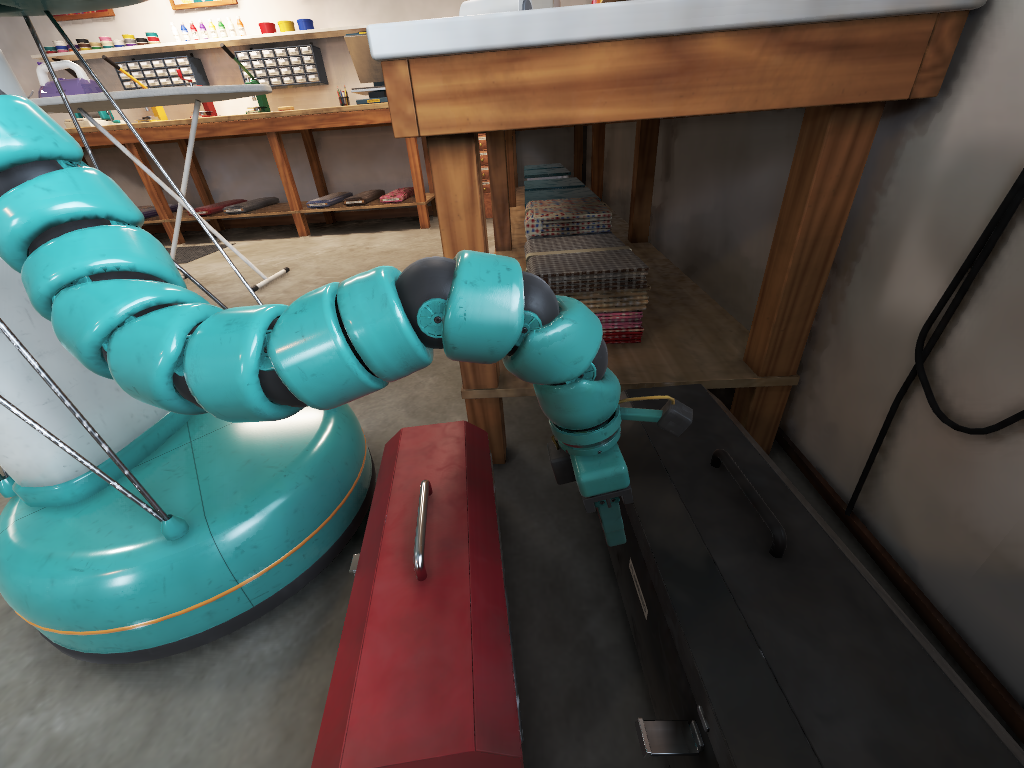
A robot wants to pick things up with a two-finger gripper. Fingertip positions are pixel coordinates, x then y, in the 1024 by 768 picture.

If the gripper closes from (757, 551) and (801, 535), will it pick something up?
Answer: No

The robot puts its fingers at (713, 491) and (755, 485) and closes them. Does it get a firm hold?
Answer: Yes

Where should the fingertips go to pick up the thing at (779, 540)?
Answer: [[724, 509], [772, 507]]

